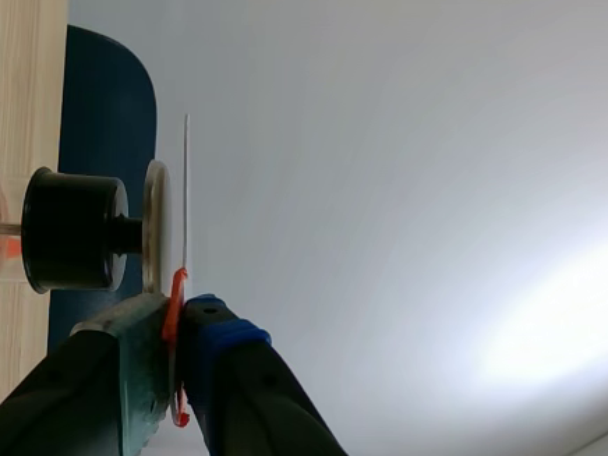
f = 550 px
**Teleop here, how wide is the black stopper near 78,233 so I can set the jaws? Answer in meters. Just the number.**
0.033

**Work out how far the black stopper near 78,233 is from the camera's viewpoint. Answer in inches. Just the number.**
6.0

